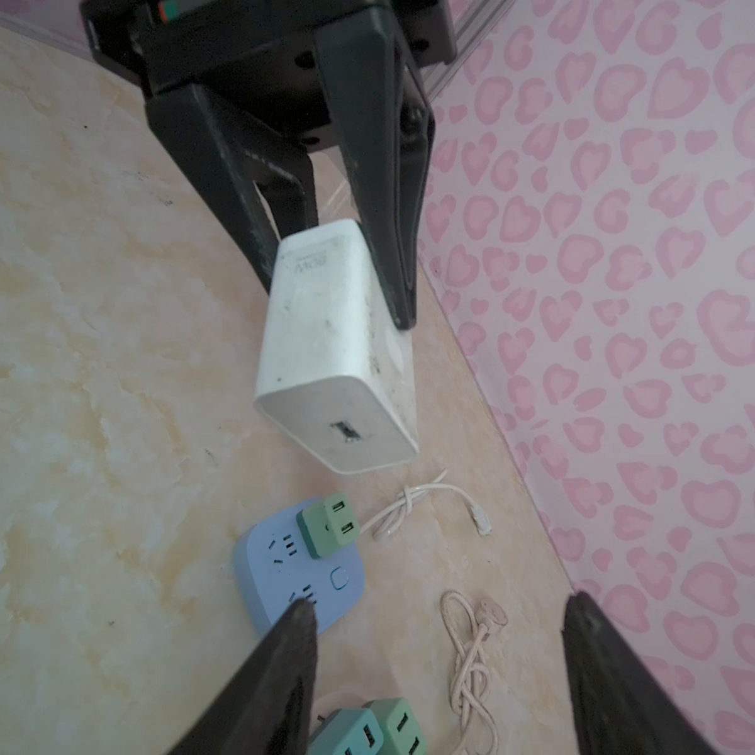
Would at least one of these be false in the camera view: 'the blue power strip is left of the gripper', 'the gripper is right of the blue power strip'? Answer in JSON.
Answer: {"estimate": "no"}
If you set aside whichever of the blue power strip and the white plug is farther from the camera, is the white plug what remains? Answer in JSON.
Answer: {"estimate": "yes"}
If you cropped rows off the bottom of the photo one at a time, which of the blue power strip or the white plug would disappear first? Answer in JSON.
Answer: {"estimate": "the blue power strip"}
